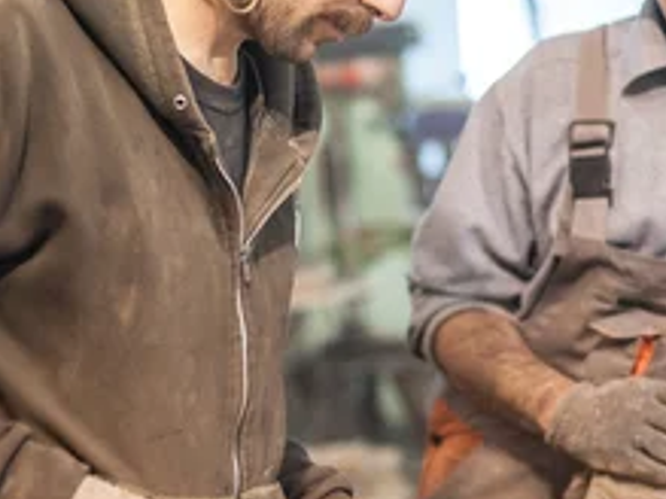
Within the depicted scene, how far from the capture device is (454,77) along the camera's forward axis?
8826mm

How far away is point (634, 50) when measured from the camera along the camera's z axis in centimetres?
267

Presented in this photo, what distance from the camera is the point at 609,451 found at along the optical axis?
2.34 meters

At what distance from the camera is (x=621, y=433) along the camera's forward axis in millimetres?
2329

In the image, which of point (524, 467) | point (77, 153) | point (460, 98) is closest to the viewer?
point (77, 153)

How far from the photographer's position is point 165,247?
1.78 metres

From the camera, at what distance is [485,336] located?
2604mm

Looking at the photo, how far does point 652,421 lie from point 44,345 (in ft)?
2.83

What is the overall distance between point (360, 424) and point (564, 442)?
589cm

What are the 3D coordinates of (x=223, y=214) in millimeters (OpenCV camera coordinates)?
(-105, -34, 1845)

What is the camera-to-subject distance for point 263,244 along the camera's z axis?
1938 millimetres

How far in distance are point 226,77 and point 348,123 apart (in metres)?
6.56

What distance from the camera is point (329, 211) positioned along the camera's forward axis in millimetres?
8235

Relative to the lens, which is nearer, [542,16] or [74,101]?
[74,101]

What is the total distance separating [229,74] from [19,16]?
0.94ft

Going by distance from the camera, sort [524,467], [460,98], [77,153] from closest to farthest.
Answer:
[77,153]
[524,467]
[460,98]

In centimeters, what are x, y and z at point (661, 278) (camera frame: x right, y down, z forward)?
(44, 4, 255)

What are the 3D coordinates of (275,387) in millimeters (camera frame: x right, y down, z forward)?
(-59, 142, 1965)

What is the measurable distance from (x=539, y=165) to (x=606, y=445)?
0.48 m

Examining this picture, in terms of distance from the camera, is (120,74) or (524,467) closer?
(120,74)

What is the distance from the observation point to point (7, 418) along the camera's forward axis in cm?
177

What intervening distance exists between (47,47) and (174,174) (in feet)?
0.58

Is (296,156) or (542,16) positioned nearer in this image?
(296,156)
